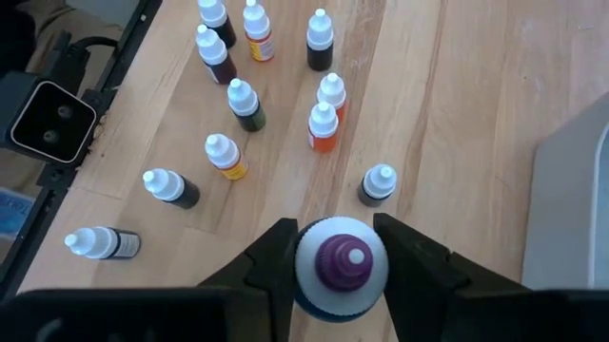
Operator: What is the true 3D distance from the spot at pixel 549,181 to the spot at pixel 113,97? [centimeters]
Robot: Roughly 30.3 cm.
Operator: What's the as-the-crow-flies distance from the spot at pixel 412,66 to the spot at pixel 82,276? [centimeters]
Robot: Roughly 27.0 cm.
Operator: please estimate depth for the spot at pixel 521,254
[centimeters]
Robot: Roughly 18.8 cm.
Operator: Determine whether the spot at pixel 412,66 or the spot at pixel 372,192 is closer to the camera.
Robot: The spot at pixel 372,192.
